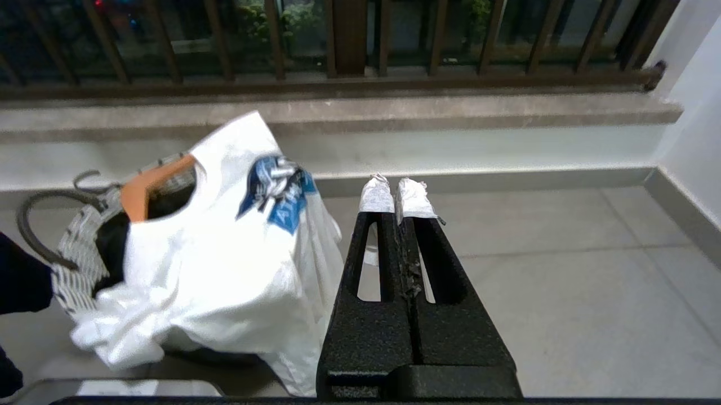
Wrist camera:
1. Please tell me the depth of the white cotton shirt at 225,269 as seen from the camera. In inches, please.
Around 18.7 inches.
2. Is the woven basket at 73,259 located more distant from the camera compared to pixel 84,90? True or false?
False.
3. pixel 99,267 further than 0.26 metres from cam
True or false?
True.
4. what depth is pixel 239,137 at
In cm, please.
Around 67.5 centimetres.
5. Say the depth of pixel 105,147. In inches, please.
Around 35.6 inches.
